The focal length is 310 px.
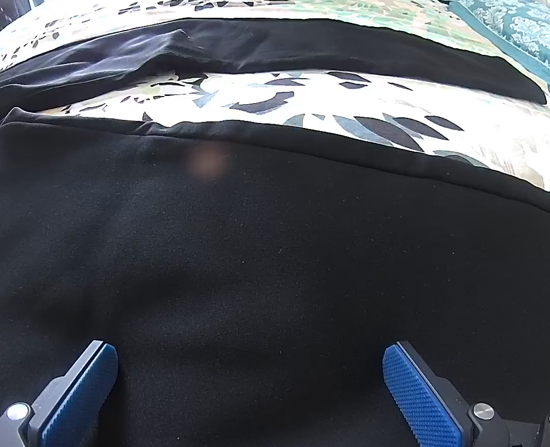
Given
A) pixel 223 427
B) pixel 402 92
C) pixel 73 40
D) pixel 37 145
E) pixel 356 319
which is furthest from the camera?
pixel 73 40

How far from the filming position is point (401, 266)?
0.122 metres

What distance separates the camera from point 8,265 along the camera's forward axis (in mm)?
110

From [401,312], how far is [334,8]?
540 mm

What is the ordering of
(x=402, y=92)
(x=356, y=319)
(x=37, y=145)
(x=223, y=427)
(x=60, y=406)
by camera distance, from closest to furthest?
(x=60, y=406)
(x=223, y=427)
(x=356, y=319)
(x=37, y=145)
(x=402, y=92)

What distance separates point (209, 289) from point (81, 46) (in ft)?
1.248

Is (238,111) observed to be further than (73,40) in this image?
No

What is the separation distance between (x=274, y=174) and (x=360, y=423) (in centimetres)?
11.2

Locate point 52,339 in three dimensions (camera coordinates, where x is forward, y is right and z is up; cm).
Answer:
(9.3, -8.7, -4.4)

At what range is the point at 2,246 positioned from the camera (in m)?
0.116

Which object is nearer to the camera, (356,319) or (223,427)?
(223,427)

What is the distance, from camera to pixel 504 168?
17.9cm

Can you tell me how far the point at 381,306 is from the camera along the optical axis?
11.1 cm

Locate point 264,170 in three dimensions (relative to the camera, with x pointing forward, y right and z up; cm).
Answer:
(14.9, -0.5, 2.5)

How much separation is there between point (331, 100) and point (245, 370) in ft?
0.603

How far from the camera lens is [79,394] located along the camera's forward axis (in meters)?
0.066

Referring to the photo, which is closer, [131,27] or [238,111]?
[238,111]

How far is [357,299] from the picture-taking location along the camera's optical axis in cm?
11.2

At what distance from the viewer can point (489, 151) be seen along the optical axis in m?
0.189

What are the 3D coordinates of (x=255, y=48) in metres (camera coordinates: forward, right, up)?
(0.278, -0.016, 0.176)

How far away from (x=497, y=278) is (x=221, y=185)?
5.52 inches

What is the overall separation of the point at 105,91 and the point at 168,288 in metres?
0.201

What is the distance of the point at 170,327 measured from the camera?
0.101m
